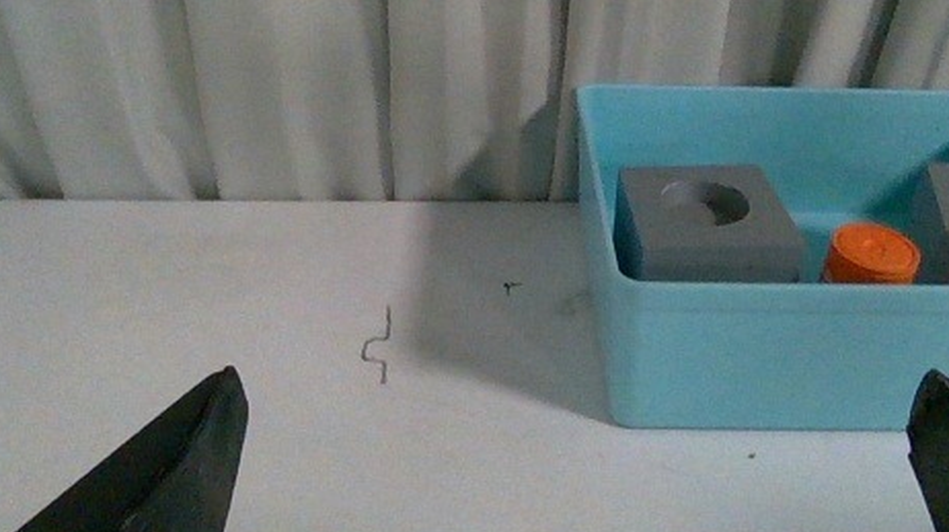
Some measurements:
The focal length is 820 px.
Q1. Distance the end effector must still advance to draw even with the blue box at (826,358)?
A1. Around 23.6 centimeters.

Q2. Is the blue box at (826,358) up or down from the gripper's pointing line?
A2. Down.

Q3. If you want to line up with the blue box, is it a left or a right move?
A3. Right.

